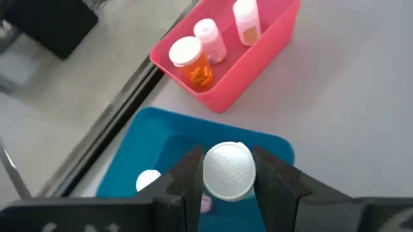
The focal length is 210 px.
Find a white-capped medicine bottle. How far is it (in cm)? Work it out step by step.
Location: (229, 171)
Opposite edges: (229, 141), (229, 201)
Span in the image = 201 - 141 = 60 px
Real span ≈ 2.6 cm
Depth = focal length · real span / span in the image = 210 · 2.6 / 60 = 9.1 cm
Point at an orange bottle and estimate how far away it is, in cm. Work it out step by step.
Location: (189, 57)
Opposite edges: (180, 70), (206, 57)
Span in the image = √((206 - 180)² + (70 - 57)²) = 29 px
Real span ≈ 3.9 cm
Depth = focal length · real span / span in the image = 210 · 3.9 / 29 = 28.2 cm
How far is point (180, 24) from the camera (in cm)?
29.8
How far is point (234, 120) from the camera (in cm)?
27.8
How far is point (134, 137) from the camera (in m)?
0.26
